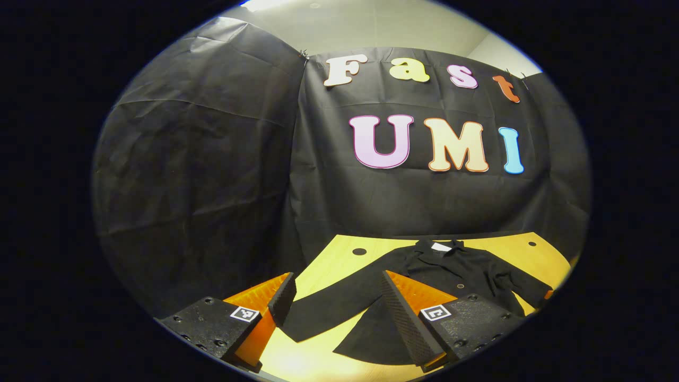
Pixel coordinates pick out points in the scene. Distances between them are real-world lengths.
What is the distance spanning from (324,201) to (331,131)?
1.416 ft

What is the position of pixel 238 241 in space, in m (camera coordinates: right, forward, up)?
(-0.377, 0.519, -0.203)

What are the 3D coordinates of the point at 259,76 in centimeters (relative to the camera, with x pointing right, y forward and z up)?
(-35.3, 49.6, 57.7)

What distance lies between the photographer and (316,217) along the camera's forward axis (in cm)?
93.5

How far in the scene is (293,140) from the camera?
886 millimetres

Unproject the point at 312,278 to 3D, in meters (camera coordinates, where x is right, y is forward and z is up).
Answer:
(-0.075, 0.398, -0.265)

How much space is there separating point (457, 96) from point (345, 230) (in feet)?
3.57

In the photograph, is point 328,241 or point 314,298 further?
point 328,241

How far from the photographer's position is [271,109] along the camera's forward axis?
0.63m

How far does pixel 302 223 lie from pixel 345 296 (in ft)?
2.19

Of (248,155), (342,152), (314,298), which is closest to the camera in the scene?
(314,298)

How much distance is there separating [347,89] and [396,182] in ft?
2.12

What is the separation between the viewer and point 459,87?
1.966ft

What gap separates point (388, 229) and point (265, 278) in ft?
2.15

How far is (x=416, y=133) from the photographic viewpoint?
0.70 meters

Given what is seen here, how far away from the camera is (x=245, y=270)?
53.4 centimetres

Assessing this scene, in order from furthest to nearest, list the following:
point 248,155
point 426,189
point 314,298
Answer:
point 426,189
point 248,155
point 314,298

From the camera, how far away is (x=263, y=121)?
60.5cm

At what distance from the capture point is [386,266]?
421 millimetres

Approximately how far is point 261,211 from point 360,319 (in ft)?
1.95

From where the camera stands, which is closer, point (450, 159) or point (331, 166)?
point (450, 159)

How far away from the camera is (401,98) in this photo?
0.71 meters

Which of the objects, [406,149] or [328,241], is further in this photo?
[328,241]
